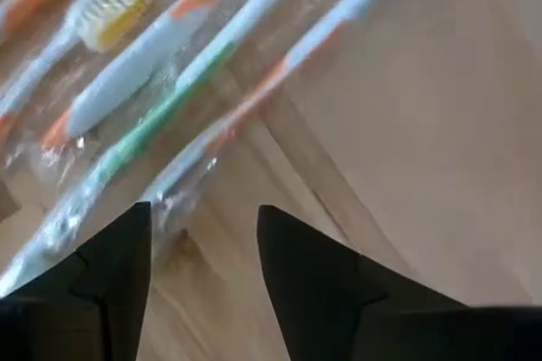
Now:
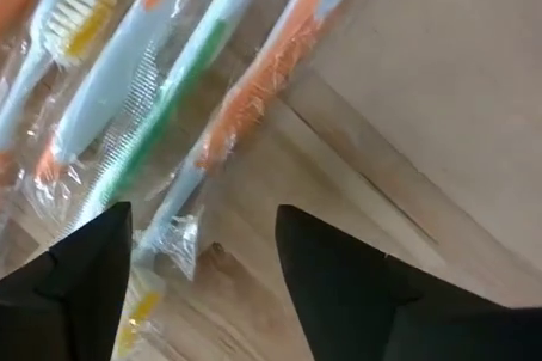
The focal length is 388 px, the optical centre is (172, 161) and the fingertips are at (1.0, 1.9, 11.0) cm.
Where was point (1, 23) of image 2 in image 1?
[42, 2]
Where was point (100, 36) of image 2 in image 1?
[128, 33]
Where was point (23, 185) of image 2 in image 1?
[24, 149]
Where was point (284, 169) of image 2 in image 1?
[254, 175]
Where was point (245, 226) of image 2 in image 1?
[212, 218]
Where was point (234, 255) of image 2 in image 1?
[198, 242]
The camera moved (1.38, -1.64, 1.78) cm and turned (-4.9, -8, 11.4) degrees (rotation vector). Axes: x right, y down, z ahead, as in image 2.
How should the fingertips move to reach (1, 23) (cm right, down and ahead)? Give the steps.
Match in image 1: (42, 2)
Lens distortion: small
Corrected for the turn = (42, 2) rotated by (4.9, 8, -11.4) degrees = (65, -7)
Shift in x = 65 - 1 = 64 px
Pixels from centre = 65 - 172 = -107 px
Depth = (focal length * move right - pixels from centre * move ahead) / shift = (388 * 1.38 - (-107) * 1.78) / 64 = (535.44 - (-190.46)) / 64 = 725.9 / 64 = 11.3 cm
Right of the camera = (x - centre x) * depth / focal length = (1 - 172) * 11.3 / 388 = -5.0 cm
Down from the camera = (y - centre y) * depth / focal length = (23 - 161) * 11.3 / 388 = -4.0 cm
Offset = (right, down, depth) - fingertips = (-5.0, -4.0, 11.3) - (1.0, 1.9, 11.0) = (-6.0, -5.9, 0.3) cm
Would the fingertips close on that exact spot? no
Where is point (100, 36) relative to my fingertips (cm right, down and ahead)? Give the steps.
Match in image 1: (128, 33)
Lens distortion: small
Corrected for the turn = (128, 33) rotated by (4.9, 8, -11.4) degrees = (153, 3)
Shift in x = 153 - 100 = 53 px
Pixels from centre = 153 - 172 = -19 px
Depth = (focal length * move right - pixels from centre * move ahead) / shift = (388 * 1.38 - (-19) * 1.78) / 53 = (535.44 - (-33.82)) / 53 = 569.26 / 53 = 10.7 cm
Right of the camera = (x - centre x) * depth / focal length = (100 - 172) * 10.7 / 388 = -2.0 cm
Down from the camera = (y - centre y) * depth / focal length = (36 - 161) * 10.7 / 388 = -3.4 cm
Offset = (right, down, depth) - fingertips = (-2.0, -3.4, 10.7) - (1.0, 1.9, 11.0) = (-3.0, -5.3, -0.3) cm
Would the fingertips close on that exact spot? no
